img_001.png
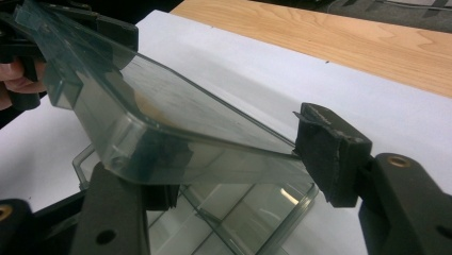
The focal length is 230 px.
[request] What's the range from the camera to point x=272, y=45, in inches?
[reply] Close to 11.5 inches.
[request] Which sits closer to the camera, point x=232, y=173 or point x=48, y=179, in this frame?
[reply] Point x=232, y=173, I think.
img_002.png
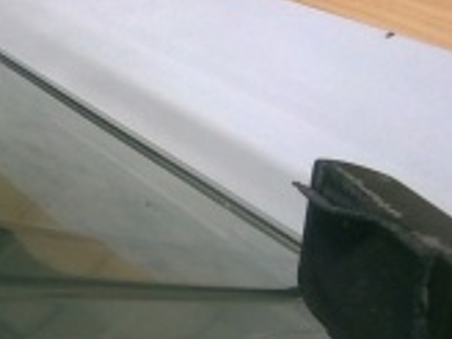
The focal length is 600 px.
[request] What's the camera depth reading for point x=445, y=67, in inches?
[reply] Point x=445, y=67 sits about 10.1 inches away.
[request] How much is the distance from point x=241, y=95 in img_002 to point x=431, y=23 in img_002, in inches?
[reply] roughly 3.8 inches
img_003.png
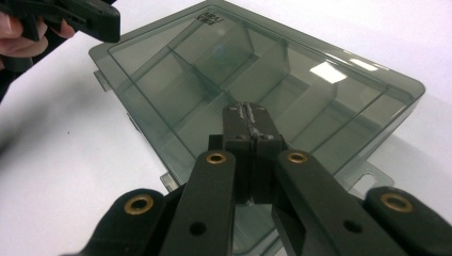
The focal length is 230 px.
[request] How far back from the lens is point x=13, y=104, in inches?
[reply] I'd say 14.6 inches.
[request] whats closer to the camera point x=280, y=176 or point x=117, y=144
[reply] It looks like point x=280, y=176 is nearer.
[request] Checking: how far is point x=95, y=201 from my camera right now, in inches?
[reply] Depth: 8.6 inches.
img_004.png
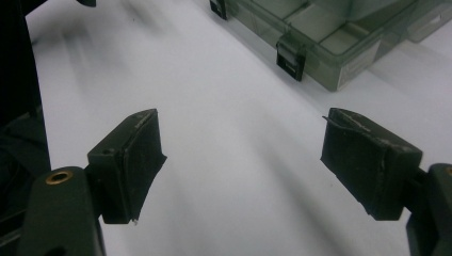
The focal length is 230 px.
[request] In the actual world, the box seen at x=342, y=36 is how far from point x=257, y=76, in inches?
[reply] Roughly 3.1 inches.
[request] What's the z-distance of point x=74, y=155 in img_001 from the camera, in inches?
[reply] Looks like 12.1 inches.
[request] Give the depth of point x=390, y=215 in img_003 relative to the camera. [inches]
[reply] I'd estimate 2.2 inches.
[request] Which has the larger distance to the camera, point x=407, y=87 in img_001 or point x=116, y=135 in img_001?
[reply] It's point x=407, y=87 in img_001.
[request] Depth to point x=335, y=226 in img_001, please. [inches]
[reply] Approximately 6.3 inches.
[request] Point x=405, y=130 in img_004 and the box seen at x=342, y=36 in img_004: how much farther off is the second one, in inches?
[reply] Around 1.9 inches, I think.
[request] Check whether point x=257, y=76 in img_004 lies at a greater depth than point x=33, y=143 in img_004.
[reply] no
